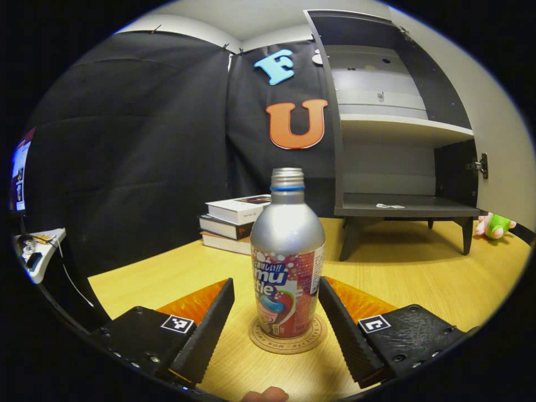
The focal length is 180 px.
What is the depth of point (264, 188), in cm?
88.3
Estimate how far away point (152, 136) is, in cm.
59.2
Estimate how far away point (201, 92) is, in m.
0.714
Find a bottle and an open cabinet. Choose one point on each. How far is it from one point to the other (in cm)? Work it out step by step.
Bottle: pixel (287, 253), depth ≈ 11.7 cm
Open cabinet: pixel (401, 209), depth ≈ 31.2 cm
Difference across the image ≈ 24.4 cm
Depth difference = 31.2 - 11.7 = 19.5 cm
Straight-line distance = sqrt(difference across the image^2 + depth difference^2) = sqrt(24.4^2 + 19.5^2) = 31.2 cm
